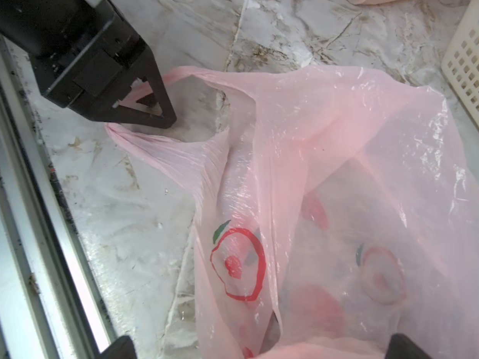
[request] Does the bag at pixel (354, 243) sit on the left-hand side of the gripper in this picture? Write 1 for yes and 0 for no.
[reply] 0
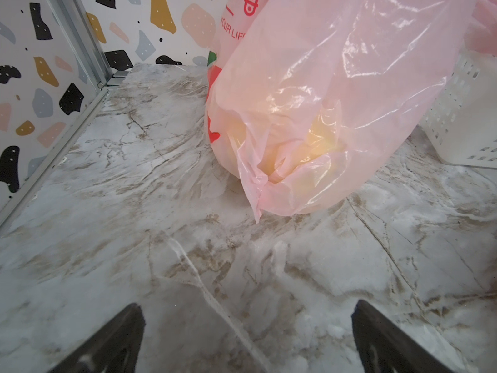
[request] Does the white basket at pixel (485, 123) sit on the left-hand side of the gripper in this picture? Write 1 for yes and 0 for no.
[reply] 0
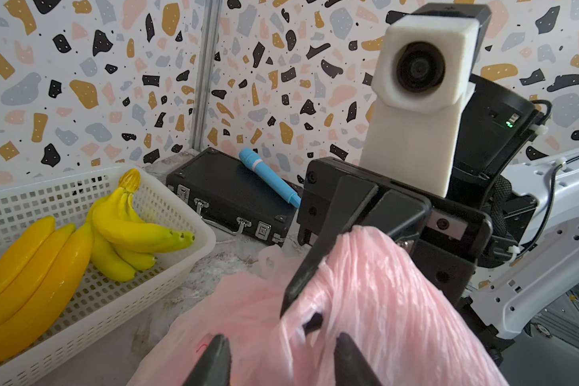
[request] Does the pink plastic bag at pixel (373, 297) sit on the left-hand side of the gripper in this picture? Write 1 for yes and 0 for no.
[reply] 0
